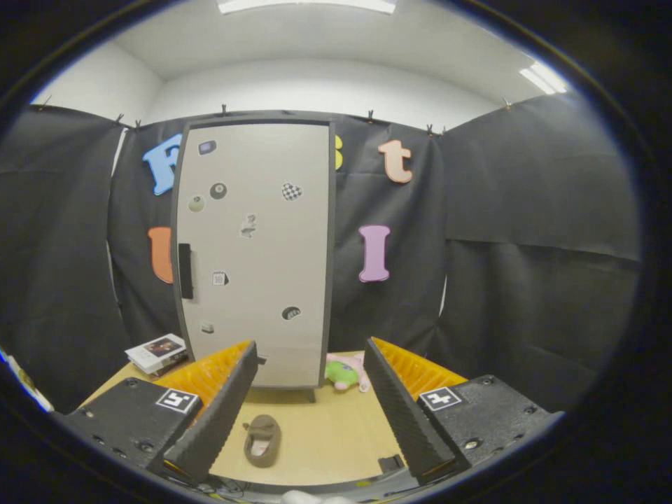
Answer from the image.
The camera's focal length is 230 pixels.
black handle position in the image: (185, 271)
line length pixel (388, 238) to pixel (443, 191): 479 millimetres
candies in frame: no
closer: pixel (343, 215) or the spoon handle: can't see any spoon handle
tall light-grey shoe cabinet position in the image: (254, 252)
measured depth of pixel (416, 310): 1146 millimetres
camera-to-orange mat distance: not visible
